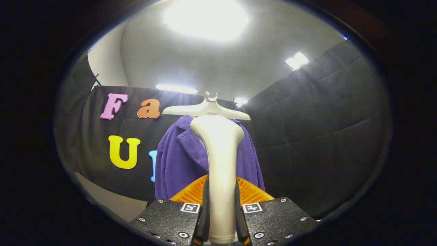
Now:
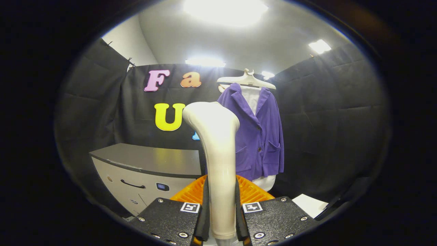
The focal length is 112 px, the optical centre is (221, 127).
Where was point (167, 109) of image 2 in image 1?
[120, 143]
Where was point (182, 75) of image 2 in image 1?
[140, 102]
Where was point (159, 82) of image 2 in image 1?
[116, 109]
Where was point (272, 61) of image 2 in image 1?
[246, 84]
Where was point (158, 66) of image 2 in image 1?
[118, 89]
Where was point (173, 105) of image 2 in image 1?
[127, 139]
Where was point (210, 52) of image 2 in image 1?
[181, 78]
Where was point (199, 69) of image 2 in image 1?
[160, 96]
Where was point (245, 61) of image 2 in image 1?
[216, 88]
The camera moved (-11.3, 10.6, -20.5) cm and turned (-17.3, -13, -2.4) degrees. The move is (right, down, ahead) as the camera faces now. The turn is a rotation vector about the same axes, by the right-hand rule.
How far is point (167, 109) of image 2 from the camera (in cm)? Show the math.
Same point in image 1: (120, 143)
Lens distortion: too large to triangulate
Estimated depth ≈ 97.9 cm
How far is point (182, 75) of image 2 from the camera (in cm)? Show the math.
Same point in image 1: (140, 102)
Lens distortion: too large to triangulate
Estimated depth ≈ 106.0 cm
